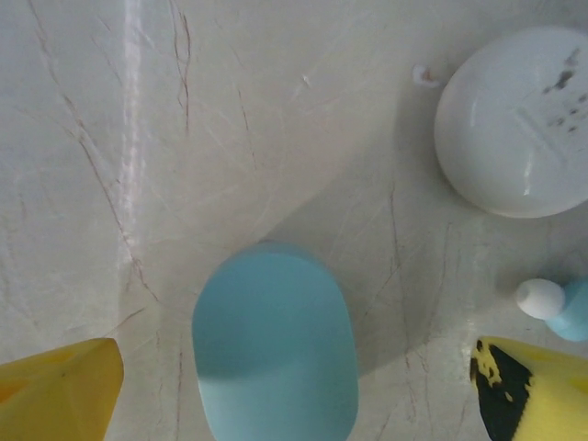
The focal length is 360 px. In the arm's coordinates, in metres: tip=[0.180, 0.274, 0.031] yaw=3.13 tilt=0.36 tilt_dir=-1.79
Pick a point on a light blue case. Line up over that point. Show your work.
Light blue case: pixel (276, 345)
Spot straight below the gripper: (295, 357)
Gap right in the image ≈ -0.005 m
Gap up in the image ≈ 0.004 m
Image right, in the arm's axes = (cos(yaw), sin(yaw)) = (cos(3.13), sin(3.13)) = (-1.000, 0.012)
Image up, in the arm's axes = (-sin(yaw), cos(yaw)) = (-0.012, -1.000)
Move = gap right × image right + gap up × image up = -0.005 × (-1.000, 0.012) + 0.004 × (-0.012, -1.000) = (0.005, -0.004) m
Target = tip + move = (0.180, 0.274) + (0.005, -0.004) = (0.185, 0.270) m
Distance to move = √(0.005² + (-0.004)²) = 0.006 m
Already lined up (within 0.02 m)? 0.006 < 0.02, so yes
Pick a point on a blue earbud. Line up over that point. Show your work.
Blue earbud: pixel (571, 312)
Spot straight below the gripper: (295, 357)
Gap right in the image ≈ 0.081 m
Gap up in the image ≈ 0.007 m
Image right, in the arm's axes = (cos(yaw), sin(yaw)) = (cos(3.13), sin(3.13)) = (-1.000, 0.012)
Image up, in the arm's axes = (-sin(yaw), cos(yaw)) = (-0.012, -1.000)
Move = gap right × image right + gap up × image up = 0.081 × (-1.000, 0.012) + 0.007 × (-0.012, -1.000) = (-0.081, -0.006) m
Target = tip + move = (0.180, 0.274) + (-0.081, -0.006) = (0.099, 0.268) m
Distance to move = √((-0.081)² + (-0.006)²) = 0.081 m
Already lined up (within 0.02 m)? 0.081 ≥ 0.02, so no
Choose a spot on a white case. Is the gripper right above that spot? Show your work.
White case: pixel (519, 119)
Spot straight below the gripper: (295, 357)
Gap right in the image ≈ 0.055 m
Gap up in the image ≈ 0.060 m
Image right, in the arm's axes = (cos(yaw), sin(yaw)) = (cos(3.13), sin(3.13)) = (-1.000, 0.012)
Image up, in the arm's axes = (-sin(yaw), cos(yaw)) = (-0.012, -1.000)
Move = gap right × image right + gap up × image up = 0.055 × (-1.000, 0.012) + 0.060 × (-0.012, -1.000) = (-0.056, -0.059) m
Target = tip + move = (0.180, 0.274) + (-0.056, -0.059) = (0.124, 0.215) m
Distance to move = √((-0.056)² + (-0.059)²) = 0.081 m
Lined up (within 0.02 m)? 0.081 ≥ 0.02, so no
